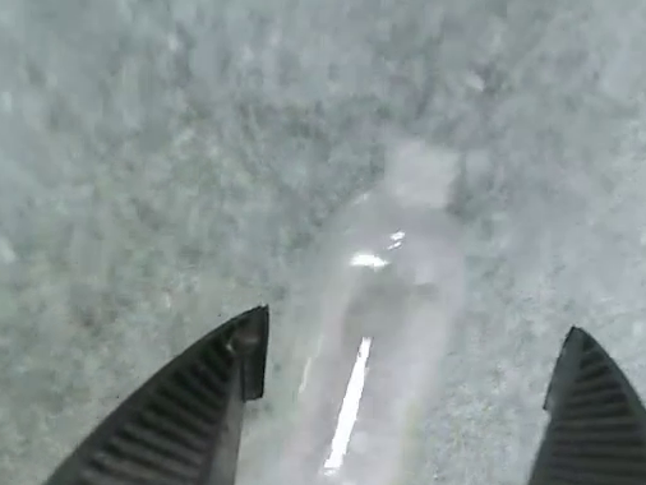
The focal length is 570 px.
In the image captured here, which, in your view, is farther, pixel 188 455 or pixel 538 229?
pixel 538 229

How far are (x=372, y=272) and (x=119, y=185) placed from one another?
0.076 meters

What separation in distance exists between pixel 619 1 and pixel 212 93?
12.2 cm

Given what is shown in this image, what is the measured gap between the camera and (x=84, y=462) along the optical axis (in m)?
0.085

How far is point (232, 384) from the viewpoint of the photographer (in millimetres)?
109

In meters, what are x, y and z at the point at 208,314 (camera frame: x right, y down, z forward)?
(-0.033, 0.021, 0.166)

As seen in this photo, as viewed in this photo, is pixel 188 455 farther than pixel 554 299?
No

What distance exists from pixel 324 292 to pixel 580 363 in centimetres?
7.9

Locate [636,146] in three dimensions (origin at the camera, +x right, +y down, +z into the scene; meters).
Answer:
(0.100, -0.031, 0.182)

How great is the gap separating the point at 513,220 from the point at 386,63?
64mm

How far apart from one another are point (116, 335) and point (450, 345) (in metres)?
0.102

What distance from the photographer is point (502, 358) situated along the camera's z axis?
0.192 meters

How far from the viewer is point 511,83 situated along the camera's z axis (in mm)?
168

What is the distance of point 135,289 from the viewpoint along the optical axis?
16.0cm

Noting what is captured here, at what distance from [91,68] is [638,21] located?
0.156 m

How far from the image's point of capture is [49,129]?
0.477 ft

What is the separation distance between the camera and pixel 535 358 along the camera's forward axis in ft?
0.638

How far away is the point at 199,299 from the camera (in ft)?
0.539

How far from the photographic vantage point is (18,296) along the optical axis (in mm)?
154

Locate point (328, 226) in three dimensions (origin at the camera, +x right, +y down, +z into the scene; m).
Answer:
(0.002, -0.005, 0.167)
